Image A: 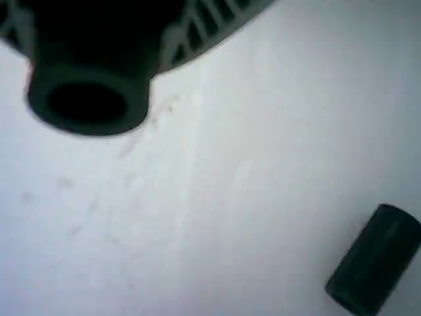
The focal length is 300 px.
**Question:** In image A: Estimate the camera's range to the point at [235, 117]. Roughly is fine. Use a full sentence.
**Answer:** The point at [235, 117] lies at roughly 274 mm from the camera.

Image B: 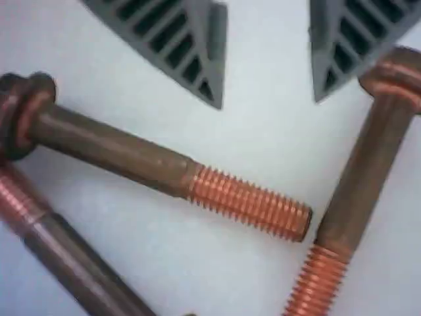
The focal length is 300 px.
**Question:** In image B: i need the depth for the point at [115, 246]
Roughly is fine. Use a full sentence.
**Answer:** The camera is separated from the point at [115, 246] by 149 mm.

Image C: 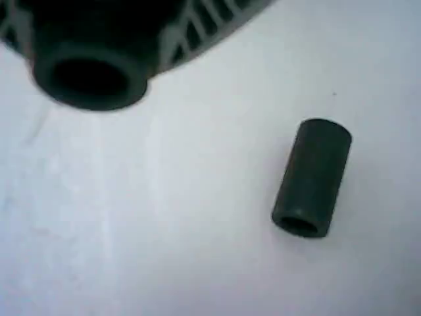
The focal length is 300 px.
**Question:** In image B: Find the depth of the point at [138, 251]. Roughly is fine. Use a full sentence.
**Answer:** Judging by eye, the point at [138, 251] is 147 mm from the camera.

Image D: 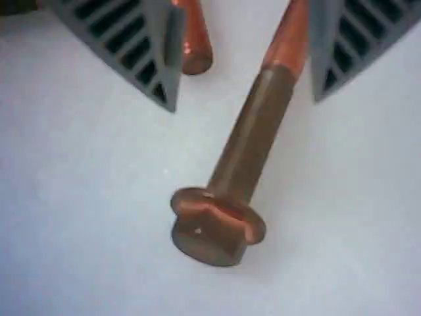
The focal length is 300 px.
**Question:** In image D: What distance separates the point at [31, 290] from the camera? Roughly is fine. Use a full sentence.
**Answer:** Along the camera's viewing axis, the point at [31, 290] is 129 mm out.

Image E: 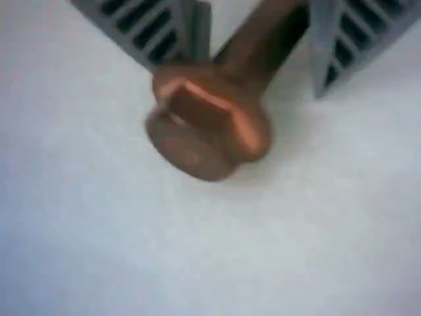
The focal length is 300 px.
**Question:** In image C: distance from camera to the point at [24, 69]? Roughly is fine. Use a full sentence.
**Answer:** The point at [24, 69] lies at roughly 252 mm from the camera.

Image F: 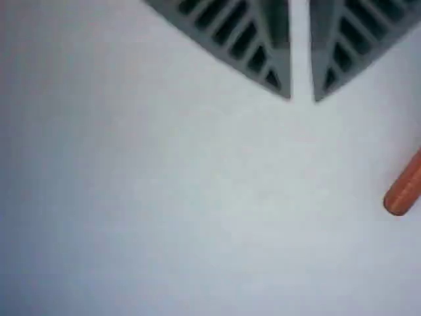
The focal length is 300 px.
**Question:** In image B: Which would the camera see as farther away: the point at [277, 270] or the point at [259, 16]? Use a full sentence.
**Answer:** Of the pair the point at [277, 270] and the point at [259, 16], the one farther out is the point at [259, 16].

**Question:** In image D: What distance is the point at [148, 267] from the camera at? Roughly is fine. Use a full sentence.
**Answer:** The z-distance from the camera to the point at [148, 267] is 134 mm.

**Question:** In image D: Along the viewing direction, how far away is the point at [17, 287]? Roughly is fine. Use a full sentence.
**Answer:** The depth at the point at [17, 287] is 129 mm.

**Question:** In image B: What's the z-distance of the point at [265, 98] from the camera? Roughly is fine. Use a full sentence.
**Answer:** The distance from the camera to the point at [265, 98] is 163 mm.

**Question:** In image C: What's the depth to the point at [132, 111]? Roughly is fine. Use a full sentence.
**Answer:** The distance from the camera to the point at [132, 111] is 263 mm.

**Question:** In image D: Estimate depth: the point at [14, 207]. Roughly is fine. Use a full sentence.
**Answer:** Measured from the camera, the point at [14, 207] is 145 mm away.

